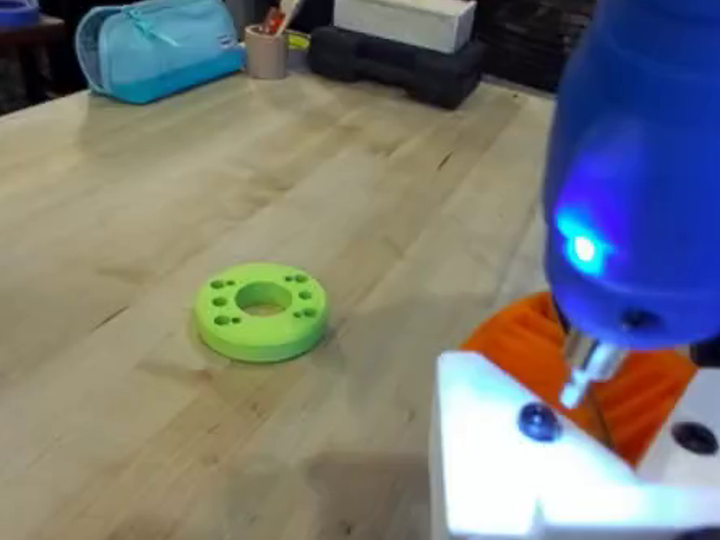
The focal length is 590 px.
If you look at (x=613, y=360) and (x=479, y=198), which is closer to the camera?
(x=613, y=360)

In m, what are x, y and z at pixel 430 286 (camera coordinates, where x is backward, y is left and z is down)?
(-0.485, -0.059, 0.013)

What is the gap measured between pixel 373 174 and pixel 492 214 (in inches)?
5.40

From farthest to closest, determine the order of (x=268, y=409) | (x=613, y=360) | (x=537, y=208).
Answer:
(x=537, y=208) → (x=268, y=409) → (x=613, y=360)

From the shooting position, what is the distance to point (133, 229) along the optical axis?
0.512 meters

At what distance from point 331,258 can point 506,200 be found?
22.9 centimetres

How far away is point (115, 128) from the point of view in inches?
26.37

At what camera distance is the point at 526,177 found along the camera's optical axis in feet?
2.229

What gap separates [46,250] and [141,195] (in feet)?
0.352

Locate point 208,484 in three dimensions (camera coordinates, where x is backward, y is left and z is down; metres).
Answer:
(-0.320, 0.080, 0.114)

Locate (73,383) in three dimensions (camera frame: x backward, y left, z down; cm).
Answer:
(-37.0, 17.1, 6.8)

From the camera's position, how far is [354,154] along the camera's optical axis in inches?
26.85

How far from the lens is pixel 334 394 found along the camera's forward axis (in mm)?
379

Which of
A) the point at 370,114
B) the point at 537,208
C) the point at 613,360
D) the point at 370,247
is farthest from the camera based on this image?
the point at 370,114

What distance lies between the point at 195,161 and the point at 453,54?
17.10 inches

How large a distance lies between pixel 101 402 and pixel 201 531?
0.108 meters

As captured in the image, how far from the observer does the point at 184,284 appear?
0.457 meters

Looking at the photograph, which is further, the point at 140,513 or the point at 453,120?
the point at 453,120

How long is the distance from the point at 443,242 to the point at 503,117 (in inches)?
14.96

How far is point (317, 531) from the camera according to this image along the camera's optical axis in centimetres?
30.2

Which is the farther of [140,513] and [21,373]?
[21,373]

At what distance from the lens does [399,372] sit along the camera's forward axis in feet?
1.313

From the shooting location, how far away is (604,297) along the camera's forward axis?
0.093 m
